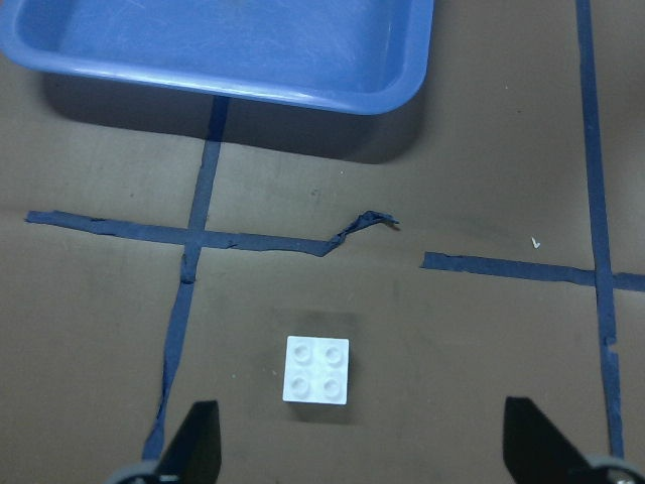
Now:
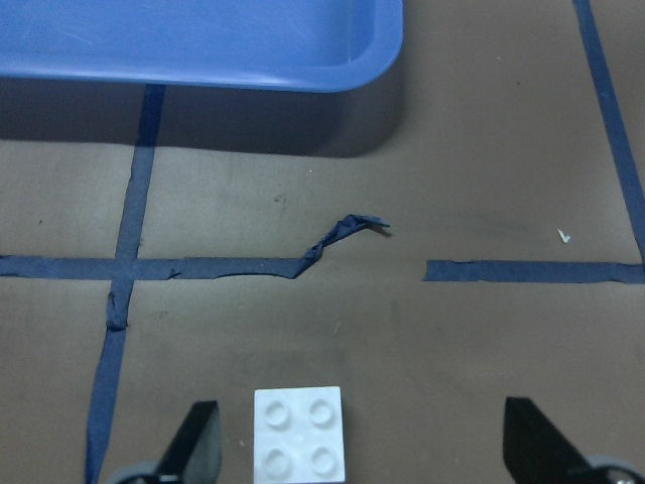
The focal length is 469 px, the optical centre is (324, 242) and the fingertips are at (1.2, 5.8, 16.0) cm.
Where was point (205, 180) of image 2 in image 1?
[258, 173]
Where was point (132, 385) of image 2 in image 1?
[197, 324]
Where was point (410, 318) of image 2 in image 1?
[407, 295]
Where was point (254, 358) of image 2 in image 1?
[287, 313]
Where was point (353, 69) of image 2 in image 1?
[384, 96]
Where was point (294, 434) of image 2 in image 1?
[313, 368]
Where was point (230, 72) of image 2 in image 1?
[285, 90]
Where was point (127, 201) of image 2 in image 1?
[198, 184]
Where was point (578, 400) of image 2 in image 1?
[526, 368]
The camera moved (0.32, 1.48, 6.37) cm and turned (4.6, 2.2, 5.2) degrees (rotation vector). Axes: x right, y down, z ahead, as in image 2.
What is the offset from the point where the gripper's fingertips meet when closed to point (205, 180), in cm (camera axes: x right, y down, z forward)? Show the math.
Same point in image 1: (258, 173)
Lens distortion: small
Corrected for the turn = (258, 173) rotated by (-4.6, -2.2, -5.2) degrees = (236, 218)
Parallax in y = 218 - 180 = 38 px
Pixels from centre = 218 - 242 = -24 px
Depth = (focal length * move down - pixels from centre * move ahead) / parallax = (469 * 1.48 - (-24) * 6.37) / 38 = (694.12 - (-152.88)) / 38 = 847 / 38 = 22.3 cm
Right of the camera = (x - centre x) * depth / focal length = (205 - 324) * 22.3 / 469 = -5.7 cm
Down from the camera = (y - centre y) * depth / focal length = (180 - 242) * 22.3 / 469 = -2.9 cm
Offset = (right, down, depth) - fingertips = (-5.7, -2.9, 22.3) - (1.2, 5.8, 16.0) = (-6.9, -8.7, 6.3) cm
If I closed now, would that point be between the fingertips? no
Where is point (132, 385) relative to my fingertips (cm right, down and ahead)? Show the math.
Same point in image 1: (197, 324)
Lens distortion: small
Corrected for the turn = (197, 324) rotated by (-4.6, -2.2, -5.2) degrees = (185, 377)
Parallax in x = 185 - 132 = 53 px
Pixels from centre = 185 - 324 = -139 px
Depth = (focal length * move right - pixels from centre * move ahead) / parallax = (469 * 0.32 - (-139) * 6.37) / 53 = (150.08 - (-885.43)) / 53 = 1035.51 / 53 = 19.5 cm
Right of the camera = (x - centre x) * depth / focal length = (132 - 324) * 19.5 / 469 = -8.0 cm
Down from the camera = (y - centre y) * depth / focal length = (385 - 242) * 19.5 / 469 = 5.9 cm
Offset = (right, down, depth) - fingertips = (-8.0, 5.9, 19.5) - (1.2, 5.8, 16.0) = (-9.2, 0.1, 3.5) cm
If I closed now, would that point be between the fingertips? no
